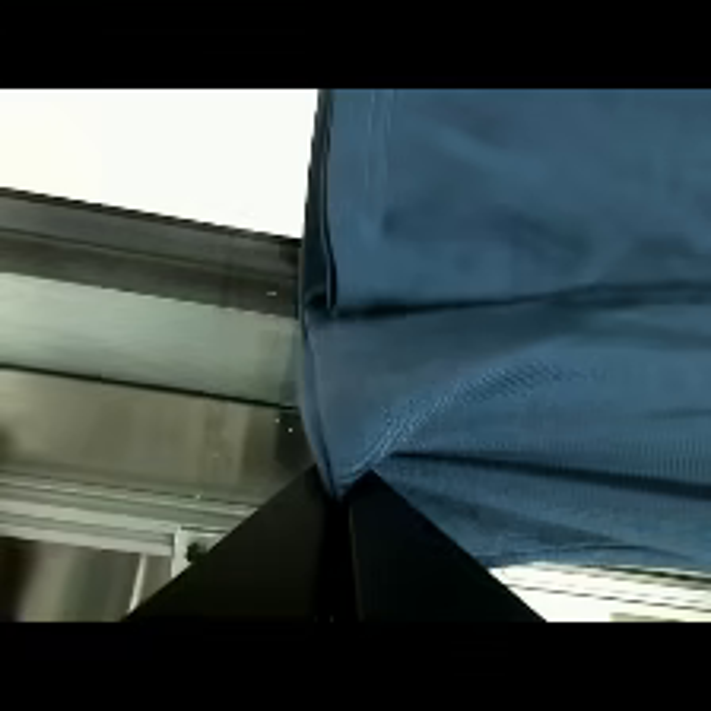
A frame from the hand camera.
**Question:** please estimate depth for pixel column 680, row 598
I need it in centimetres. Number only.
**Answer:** 36.9

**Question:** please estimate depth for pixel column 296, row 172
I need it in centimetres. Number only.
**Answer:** 28.2

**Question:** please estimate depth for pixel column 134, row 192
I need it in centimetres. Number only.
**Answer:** 28.5

